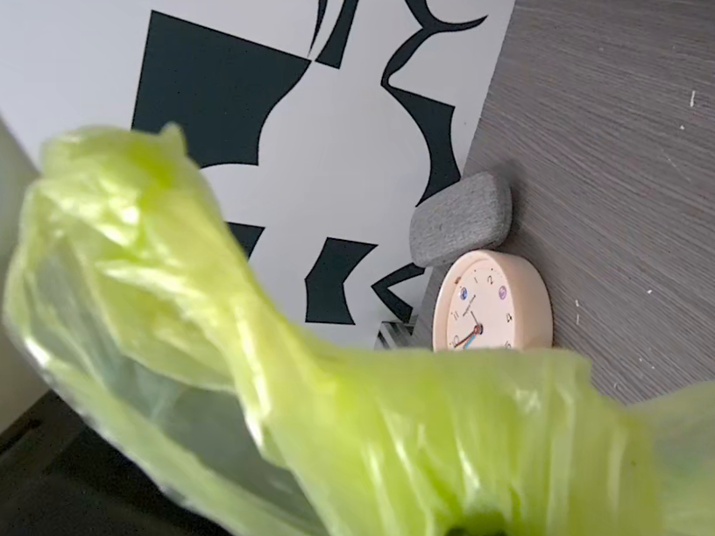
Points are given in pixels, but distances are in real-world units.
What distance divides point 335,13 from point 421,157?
164 mm

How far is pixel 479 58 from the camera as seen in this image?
0.609 m

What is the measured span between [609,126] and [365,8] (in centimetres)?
27.4

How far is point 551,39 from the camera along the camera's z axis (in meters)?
0.467

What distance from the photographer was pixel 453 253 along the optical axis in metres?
0.531

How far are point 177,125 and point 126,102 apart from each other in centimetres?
4.1

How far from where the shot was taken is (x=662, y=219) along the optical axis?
1.136ft

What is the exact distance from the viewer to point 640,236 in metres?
0.364

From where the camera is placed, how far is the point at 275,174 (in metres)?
0.607

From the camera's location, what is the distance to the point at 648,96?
36.3cm

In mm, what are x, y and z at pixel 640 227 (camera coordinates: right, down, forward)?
(190, -25, 364)

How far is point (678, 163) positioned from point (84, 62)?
0.462 metres

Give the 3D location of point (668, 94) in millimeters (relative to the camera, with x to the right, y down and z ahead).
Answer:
(204, -107, 347)

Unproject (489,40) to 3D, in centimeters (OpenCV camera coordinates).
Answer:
(14.2, -22.8, 60.4)

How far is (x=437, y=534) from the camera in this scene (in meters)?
0.093

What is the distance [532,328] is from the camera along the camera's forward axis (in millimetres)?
428
